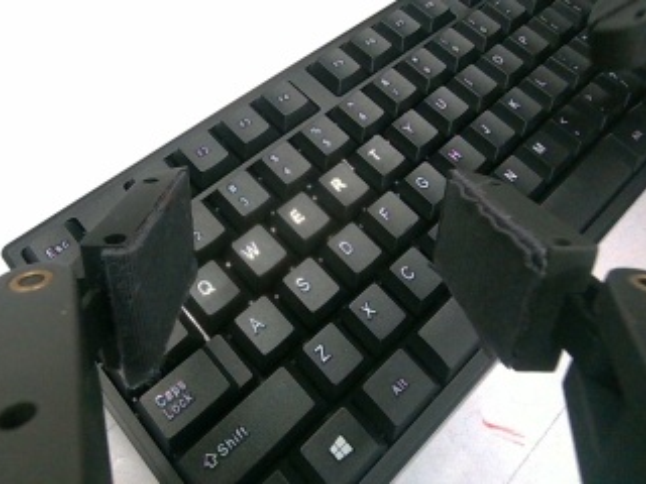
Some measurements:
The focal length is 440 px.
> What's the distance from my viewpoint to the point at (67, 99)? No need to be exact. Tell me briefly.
Around 7 inches.
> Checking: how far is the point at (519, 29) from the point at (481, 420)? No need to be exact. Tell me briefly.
Just about 6 inches.
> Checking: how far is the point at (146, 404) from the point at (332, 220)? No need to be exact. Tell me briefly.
I'd say 3 inches.
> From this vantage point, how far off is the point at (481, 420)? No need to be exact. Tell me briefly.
I'd say 6 inches.
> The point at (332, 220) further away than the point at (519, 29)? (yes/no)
no
